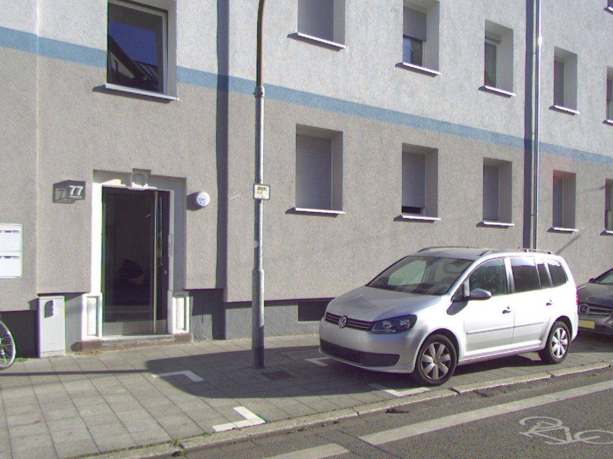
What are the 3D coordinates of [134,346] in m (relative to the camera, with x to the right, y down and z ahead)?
(-2.59, 1.70, 7.93)

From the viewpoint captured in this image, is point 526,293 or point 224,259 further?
point 224,259

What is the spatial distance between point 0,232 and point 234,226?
3349 millimetres

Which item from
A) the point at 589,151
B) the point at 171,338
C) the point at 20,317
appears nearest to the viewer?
the point at 20,317

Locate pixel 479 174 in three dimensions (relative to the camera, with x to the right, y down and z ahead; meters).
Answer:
(3.92, -1.21, 12.06)

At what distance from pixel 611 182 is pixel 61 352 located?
50.4 feet

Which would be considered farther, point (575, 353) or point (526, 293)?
point (575, 353)

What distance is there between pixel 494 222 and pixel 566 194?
3571 mm

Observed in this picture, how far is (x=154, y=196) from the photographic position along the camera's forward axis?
855 centimetres

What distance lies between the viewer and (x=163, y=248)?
337 inches

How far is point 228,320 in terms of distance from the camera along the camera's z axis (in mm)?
8802

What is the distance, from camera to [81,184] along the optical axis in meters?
7.62

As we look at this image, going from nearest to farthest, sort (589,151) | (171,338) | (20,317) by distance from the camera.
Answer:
(20,317) → (171,338) → (589,151)

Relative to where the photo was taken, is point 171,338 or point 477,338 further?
point 171,338

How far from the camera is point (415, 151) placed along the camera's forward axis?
11.6m

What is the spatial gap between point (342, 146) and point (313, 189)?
0.95 metres

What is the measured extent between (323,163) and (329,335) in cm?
431

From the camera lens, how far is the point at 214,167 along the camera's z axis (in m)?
8.73

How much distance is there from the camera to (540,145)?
13.1 meters

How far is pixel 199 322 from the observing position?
8.61 meters

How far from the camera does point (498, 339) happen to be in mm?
6898

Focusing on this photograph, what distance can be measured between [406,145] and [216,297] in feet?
17.3

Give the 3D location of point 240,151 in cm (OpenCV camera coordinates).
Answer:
(-110, -125, 891)
